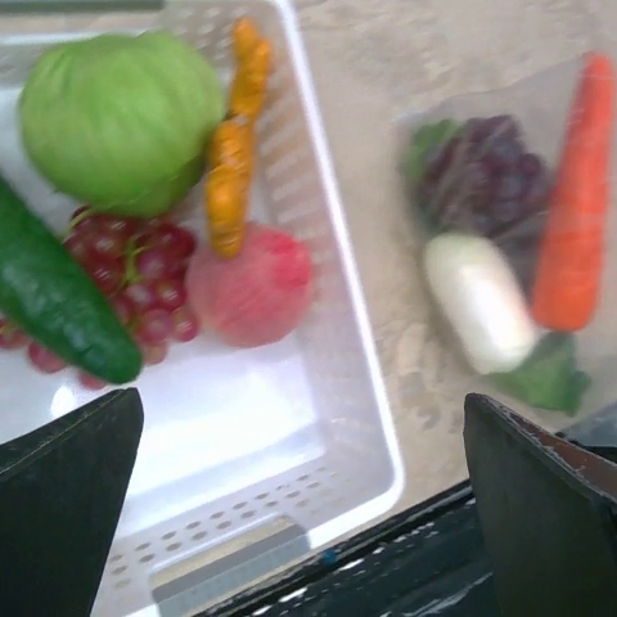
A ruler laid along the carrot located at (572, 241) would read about 6.8 inches.
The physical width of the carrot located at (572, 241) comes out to 1.3 inches.
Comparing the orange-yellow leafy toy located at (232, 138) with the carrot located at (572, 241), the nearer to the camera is the orange-yellow leafy toy.
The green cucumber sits 9.8 inches from the camera.
